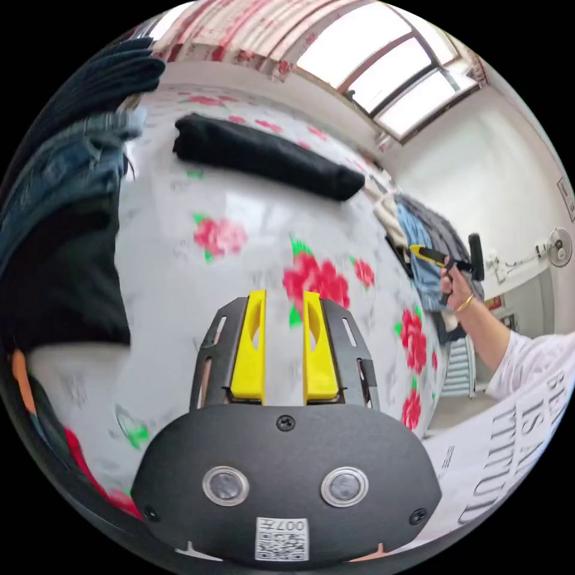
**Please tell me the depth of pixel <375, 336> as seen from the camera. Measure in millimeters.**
305 millimeters

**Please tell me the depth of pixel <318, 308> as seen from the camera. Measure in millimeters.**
103 millimeters

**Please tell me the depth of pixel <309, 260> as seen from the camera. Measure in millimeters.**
294 millimeters

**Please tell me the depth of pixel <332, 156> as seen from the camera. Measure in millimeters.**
679 millimeters

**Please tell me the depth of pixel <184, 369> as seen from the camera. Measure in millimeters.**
146 millimeters

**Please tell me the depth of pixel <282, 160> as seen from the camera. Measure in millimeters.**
294 millimeters

